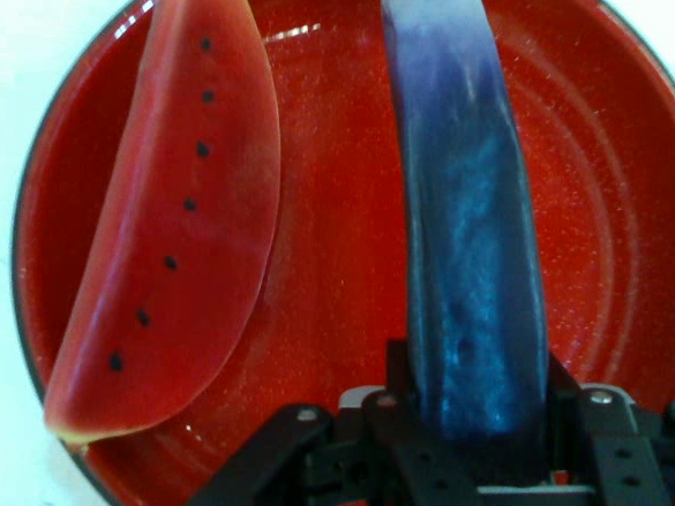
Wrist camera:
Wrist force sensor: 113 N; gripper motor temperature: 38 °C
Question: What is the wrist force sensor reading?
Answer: 113 N

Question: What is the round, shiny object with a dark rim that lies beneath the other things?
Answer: A red plate

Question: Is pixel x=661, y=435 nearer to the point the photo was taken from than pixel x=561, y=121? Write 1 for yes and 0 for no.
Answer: 1

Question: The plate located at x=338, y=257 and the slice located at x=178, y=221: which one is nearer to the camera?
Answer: slice

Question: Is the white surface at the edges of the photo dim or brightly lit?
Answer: Brightly lit

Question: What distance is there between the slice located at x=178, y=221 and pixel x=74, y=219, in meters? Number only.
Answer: 0.06

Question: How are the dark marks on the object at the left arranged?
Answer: They are small black spots in a single curved line along its length.

